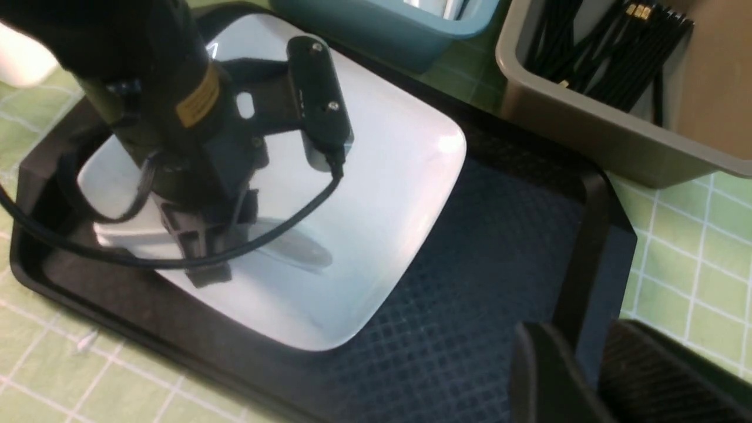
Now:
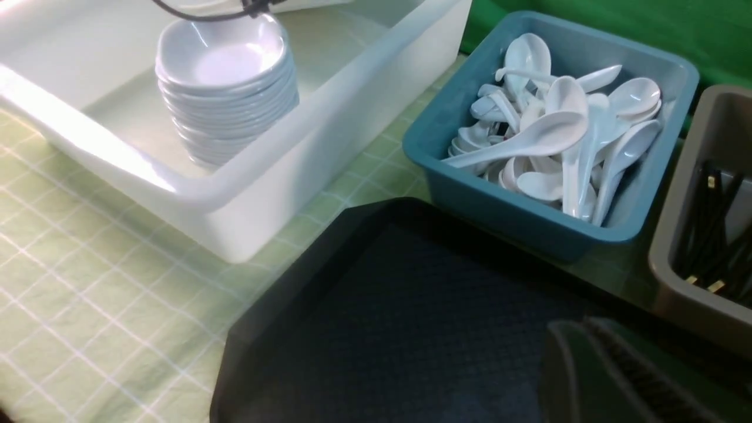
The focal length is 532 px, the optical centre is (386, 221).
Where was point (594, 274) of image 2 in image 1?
[446, 82]
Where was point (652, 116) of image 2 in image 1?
out of view
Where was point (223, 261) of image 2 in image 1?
[7, 85]
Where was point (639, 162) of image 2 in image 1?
out of view
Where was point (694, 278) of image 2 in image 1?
[541, 79]
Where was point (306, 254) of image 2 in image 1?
hidden
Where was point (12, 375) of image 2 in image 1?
out of view
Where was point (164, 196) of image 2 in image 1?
out of view
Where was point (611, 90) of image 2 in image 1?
out of view
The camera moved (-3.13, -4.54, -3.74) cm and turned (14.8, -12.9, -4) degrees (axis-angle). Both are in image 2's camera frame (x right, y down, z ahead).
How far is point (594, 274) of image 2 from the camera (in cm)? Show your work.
Match in image 1: (446, 82)
Lens distortion: small
Without the rotation = (446, 82) rotated by (-14.8, 12.9, 4) degrees = (574, 228)
Disparity in y = 228 − 274 = -46 px
Pixels from centre = 228 − 221 = 7 px
Depth = (focal length × move down − pixels from centre × move ahead) ÷ disparity = (532 × (-4.54) − 7 × (-3.74)) ÷ (-46) = (-2415.28 − (-26.18)) ÷ (-46) = -2389.1 ÷ (-46) = 51.9 cm
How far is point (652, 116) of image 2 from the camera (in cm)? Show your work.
Match in image 1: out of view, so can't triangulate
Depth ≈ 59.6 cm
